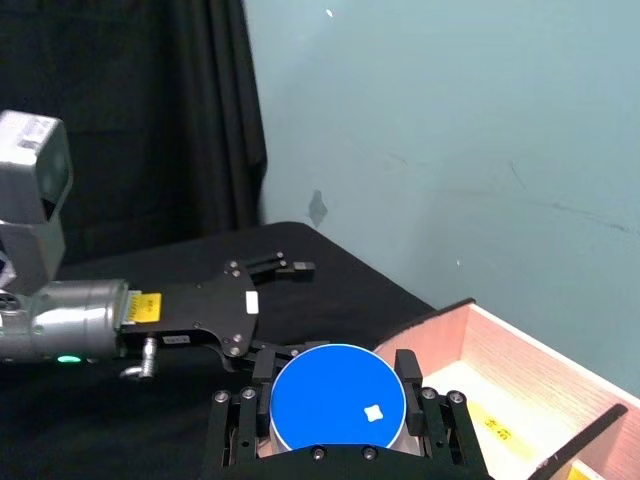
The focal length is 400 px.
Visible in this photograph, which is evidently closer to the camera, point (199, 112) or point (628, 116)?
point (628, 116)

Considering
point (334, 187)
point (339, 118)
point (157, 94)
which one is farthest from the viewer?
point (157, 94)

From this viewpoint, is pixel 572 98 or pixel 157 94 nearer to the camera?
pixel 572 98

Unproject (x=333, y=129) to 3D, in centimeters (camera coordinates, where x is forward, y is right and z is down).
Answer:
(65.4, 2.7, -18.4)

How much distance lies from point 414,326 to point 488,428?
8.1 cm

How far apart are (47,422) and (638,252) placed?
54.0 cm

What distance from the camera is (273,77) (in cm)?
79.5

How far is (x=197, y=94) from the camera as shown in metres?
0.833

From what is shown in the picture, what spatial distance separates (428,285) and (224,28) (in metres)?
0.659

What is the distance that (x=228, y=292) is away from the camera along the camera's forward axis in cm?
30.4

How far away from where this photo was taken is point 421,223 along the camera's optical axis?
0.527 meters

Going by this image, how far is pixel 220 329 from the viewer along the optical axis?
0.281 m

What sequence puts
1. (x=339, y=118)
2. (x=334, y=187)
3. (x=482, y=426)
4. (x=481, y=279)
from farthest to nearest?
(x=334, y=187), (x=339, y=118), (x=481, y=279), (x=482, y=426)

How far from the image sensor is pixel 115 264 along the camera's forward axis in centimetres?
65.7

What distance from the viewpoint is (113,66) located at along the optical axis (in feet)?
2.392

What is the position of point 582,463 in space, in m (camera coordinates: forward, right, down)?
(0.190, 0.129, 0.109)

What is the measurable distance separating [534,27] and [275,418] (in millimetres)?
386

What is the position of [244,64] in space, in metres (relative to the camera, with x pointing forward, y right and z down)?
(0.844, -0.156, -0.379)

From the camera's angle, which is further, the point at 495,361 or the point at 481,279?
the point at 481,279

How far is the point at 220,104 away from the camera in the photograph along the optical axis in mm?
851

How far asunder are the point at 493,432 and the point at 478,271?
0.776 ft

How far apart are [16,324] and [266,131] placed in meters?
0.703

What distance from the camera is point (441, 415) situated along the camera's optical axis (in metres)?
0.132
